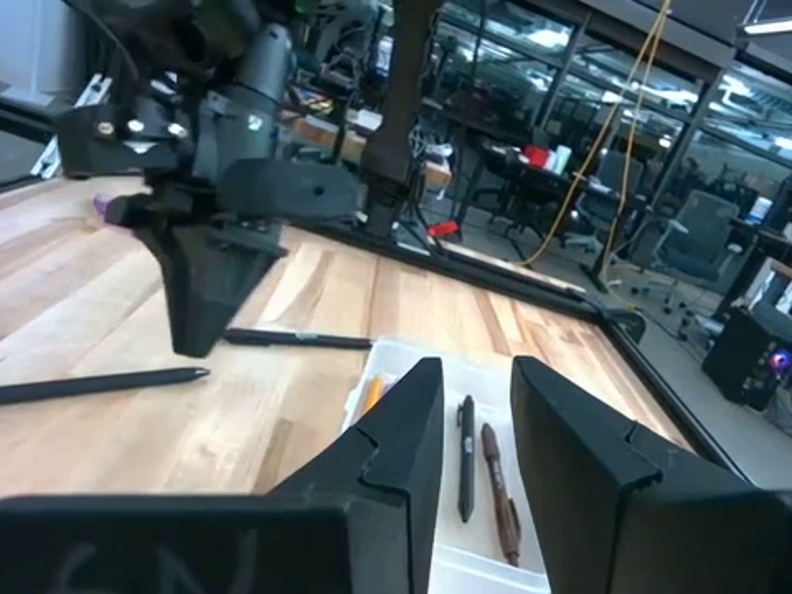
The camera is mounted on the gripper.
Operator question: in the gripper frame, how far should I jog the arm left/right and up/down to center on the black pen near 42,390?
Move the gripper 24.3 cm left and 10.7 cm down.
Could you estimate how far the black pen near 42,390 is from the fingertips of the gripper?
I estimate 31.8 cm.
